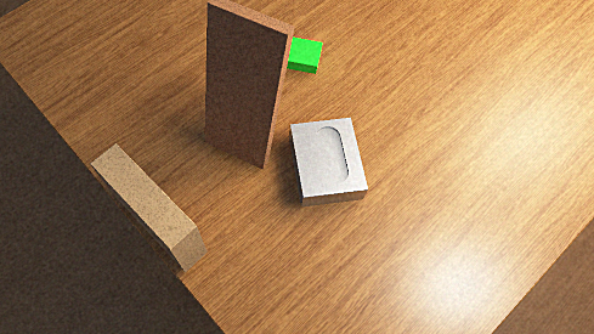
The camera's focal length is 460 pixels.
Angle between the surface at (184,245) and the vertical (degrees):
1°
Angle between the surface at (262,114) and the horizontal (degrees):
76°
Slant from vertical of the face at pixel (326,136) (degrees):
89°
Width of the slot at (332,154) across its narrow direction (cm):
3.8 cm
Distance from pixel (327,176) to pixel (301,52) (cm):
23.8 cm
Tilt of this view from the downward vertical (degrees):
26°
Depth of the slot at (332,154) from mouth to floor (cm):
0.5 cm
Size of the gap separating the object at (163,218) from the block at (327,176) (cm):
15.4 cm
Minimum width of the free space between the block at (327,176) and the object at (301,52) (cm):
11.5 cm
